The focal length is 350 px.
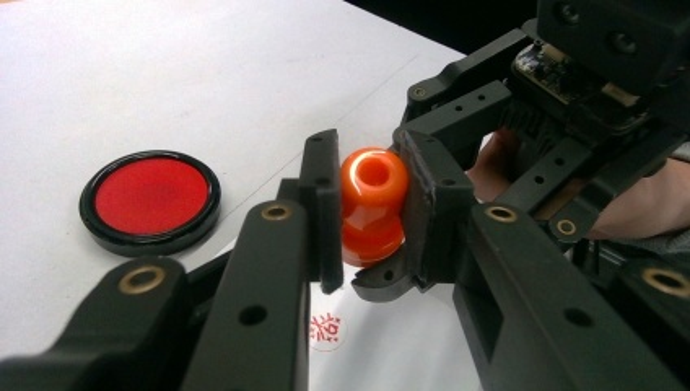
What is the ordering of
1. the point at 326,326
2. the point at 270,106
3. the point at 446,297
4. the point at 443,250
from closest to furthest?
the point at 443,250, the point at 326,326, the point at 446,297, the point at 270,106

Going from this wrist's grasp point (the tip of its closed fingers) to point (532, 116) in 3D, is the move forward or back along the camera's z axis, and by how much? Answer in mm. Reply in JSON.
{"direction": "forward", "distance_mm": 31}

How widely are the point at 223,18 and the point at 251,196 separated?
24.9 centimetres

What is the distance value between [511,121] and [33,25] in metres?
0.370

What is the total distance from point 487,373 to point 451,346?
0.125m

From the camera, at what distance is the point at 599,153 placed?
123 mm

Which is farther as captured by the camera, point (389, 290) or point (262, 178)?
point (262, 178)

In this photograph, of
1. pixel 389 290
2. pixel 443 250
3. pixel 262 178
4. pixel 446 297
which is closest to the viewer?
pixel 443 250

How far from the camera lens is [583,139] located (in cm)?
12.2

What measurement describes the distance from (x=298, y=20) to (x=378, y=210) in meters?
0.380

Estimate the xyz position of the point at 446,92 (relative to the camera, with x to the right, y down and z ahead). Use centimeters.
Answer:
(4.2, -4.3, 14.5)

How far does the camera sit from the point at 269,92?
300 millimetres

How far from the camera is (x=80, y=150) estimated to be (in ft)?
0.705

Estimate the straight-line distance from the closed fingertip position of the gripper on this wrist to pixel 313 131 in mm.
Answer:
180

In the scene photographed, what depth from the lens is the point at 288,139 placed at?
26.5 cm

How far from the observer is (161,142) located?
0.770 feet

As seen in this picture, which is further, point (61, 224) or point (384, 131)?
point (384, 131)

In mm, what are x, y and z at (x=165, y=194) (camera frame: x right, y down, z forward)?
(-99, -1, 193)

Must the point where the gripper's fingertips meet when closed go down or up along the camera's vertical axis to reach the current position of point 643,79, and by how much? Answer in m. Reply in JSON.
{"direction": "up", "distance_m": 0.030}

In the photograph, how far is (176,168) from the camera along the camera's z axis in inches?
8.16

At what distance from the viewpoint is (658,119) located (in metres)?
0.120

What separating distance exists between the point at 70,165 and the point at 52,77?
96 millimetres

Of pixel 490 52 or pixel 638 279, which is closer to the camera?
pixel 638 279

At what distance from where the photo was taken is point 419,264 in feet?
0.295

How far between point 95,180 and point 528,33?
222 mm

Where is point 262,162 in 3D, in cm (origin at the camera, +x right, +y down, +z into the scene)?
(-5.7, -2.3, 24.3)

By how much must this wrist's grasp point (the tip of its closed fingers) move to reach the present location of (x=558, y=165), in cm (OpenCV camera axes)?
(6.9, -0.6, 1.3)
